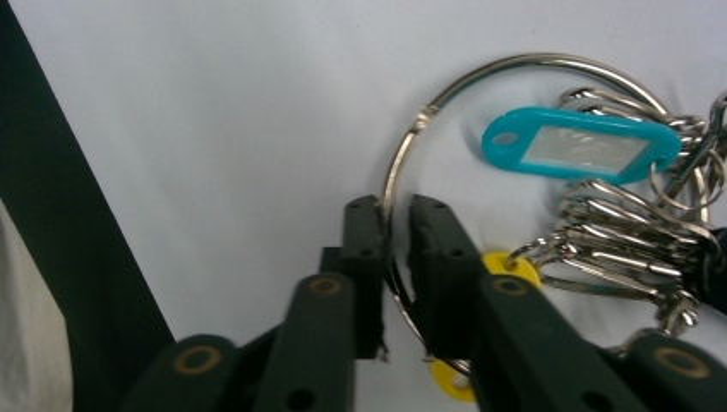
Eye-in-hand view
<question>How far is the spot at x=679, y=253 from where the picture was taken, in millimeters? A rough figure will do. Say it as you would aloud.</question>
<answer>ninety-five millimetres</answer>
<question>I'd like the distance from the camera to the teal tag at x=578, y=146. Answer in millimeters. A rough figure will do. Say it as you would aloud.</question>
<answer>ninety-five millimetres</answer>
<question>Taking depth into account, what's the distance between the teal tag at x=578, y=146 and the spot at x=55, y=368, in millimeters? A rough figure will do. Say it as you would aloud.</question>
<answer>one hundred seventy-six millimetres</answer>
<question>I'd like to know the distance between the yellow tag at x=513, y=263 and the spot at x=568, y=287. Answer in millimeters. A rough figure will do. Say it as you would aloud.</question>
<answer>eighteen millimetres</answer>
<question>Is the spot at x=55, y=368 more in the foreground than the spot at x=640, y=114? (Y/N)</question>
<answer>N</answer>
